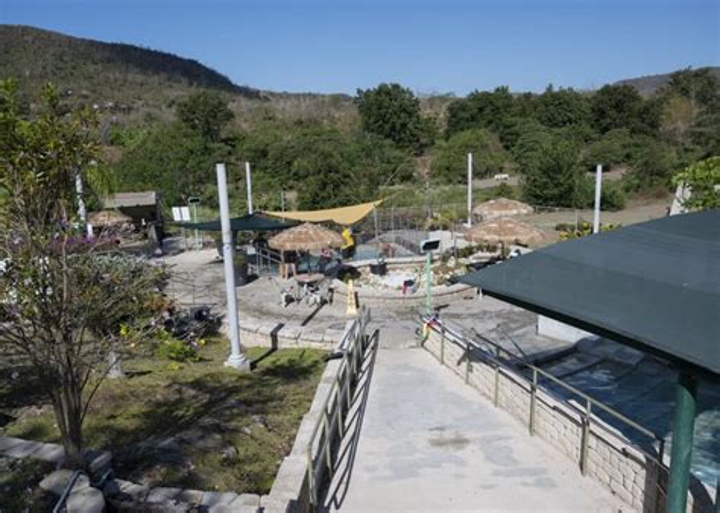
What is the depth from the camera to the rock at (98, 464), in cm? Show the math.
Edges: (97, 451), (97, 475)
Actual size parallel to the image plane ≈ 23.1 cm
Size in the image = 475 - 451 = 24 px
Focal length ≈ 580 px
Depth = focal length × actual size / size in the image = 580 × 23.1 / 24 = 558.2 cm
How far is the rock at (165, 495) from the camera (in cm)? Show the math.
Edges: (147, 497), (180, 497)
Actual size parallel to the image plane ≈ 27.7 cm
Size in the image = 180 - 147 = 33 px
Depth = focal length × actual size / size in the image = 580 × 27.7 / 33 = 486.8 cm
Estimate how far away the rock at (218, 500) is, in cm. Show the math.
Edges: (201, 497), (235, 497)
Actual size parallel to the image plane ≈ 28.7 cm
Size in the image = 235 - 201 = 34 px
Depth = focal length × actual size / size in the image = 580 × 28.7 / 34 = 489.6 cm
